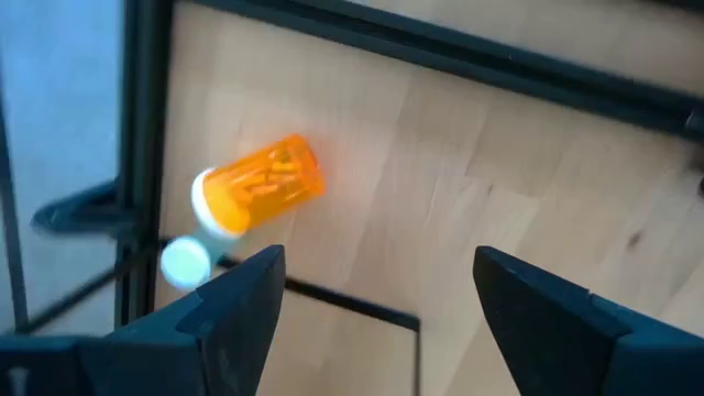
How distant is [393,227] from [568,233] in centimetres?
10.2

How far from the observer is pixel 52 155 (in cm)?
118.5

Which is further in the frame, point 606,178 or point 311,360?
point 311,360

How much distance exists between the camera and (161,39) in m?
0.21

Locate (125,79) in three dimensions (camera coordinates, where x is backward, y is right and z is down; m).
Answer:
(-0.215, -0.139, -0.071)

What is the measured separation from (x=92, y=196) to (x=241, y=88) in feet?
0.51

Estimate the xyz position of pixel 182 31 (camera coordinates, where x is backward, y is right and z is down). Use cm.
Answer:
(-21.6, -10.4, -10.2)

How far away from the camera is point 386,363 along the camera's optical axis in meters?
0.27

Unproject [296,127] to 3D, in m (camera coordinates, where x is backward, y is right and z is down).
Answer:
(-0.220, -0.034, -0.043)

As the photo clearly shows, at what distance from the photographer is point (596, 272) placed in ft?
0.68

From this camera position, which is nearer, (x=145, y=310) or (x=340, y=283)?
(x=340, y=283)

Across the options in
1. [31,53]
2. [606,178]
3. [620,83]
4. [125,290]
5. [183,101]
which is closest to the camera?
[620,83]

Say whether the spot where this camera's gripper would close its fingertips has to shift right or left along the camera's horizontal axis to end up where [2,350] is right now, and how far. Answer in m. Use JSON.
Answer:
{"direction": "left", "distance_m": 0.043}

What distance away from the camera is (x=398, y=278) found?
23.9cm

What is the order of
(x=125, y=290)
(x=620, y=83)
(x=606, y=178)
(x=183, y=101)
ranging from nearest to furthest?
(x=620, y=83) < (x=606, y=178) < (x=183, y=101) < (x=125, y=290)

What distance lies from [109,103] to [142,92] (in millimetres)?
1077

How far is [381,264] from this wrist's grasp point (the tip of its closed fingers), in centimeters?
13.3

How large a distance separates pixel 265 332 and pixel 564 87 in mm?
177

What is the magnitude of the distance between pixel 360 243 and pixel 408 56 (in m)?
0.12

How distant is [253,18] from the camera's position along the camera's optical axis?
0.627 ft

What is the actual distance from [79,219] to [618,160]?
0.34m

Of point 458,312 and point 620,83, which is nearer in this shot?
point 620,83

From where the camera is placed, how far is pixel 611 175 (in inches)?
7.35

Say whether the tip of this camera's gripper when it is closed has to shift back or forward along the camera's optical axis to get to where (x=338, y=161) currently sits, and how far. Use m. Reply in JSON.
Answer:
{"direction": "forward", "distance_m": 0.113}

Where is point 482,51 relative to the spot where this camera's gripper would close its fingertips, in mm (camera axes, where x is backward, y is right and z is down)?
(-62, 54, -89)

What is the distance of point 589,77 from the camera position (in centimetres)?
16.7

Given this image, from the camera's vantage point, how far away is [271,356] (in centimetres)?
29.0
